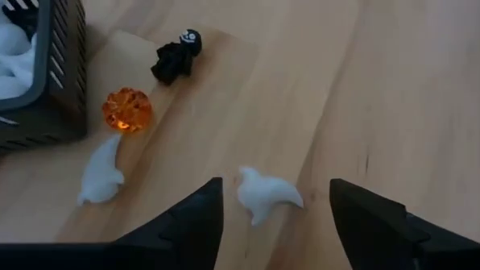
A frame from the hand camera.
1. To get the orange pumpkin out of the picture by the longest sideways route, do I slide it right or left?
right
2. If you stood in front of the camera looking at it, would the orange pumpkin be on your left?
no
